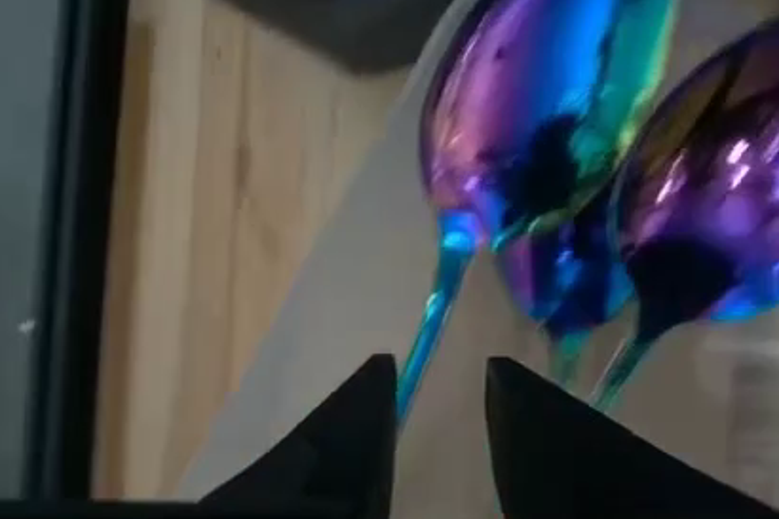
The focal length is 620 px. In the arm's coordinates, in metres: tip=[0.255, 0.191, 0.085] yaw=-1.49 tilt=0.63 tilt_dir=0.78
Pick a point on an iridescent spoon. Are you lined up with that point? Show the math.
Iridescent spoon: at (546, 80)
Going straight down, the gripper lands at: (555, 377)
Gap right in the picture ~ 0.016 m
Gap up in the picture ~ 0.060 m
Picture right, in the arm's axes = (cos(yaw), sin(yaw)) = (cos(-1.49), sin(-1.49)) = (0.081, -0.997)
Picture up, in the arm's axes = (-sin(yaw), cos(yaw)) = (0.997, 0.081)
Move = gap right * picture right + gap up * picture up = 0.016 * (0.081, -0.997) + 0.060 * (0.997, 0.081) = (0.061, -0.011) m
New position = tip + move = (0.255, 0.191) + (0.061, -0.011) = (0.316, 0.180) m
Distance to move = sqrt(0.061**2 + (-0.011)**2) = 0.062 m
Lined up (within 0.02 m)? 0.062 >= 0.02, so no
